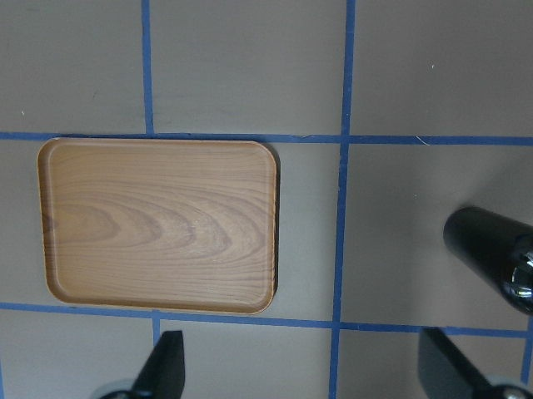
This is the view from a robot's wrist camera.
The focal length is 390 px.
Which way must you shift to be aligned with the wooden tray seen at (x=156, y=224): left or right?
left
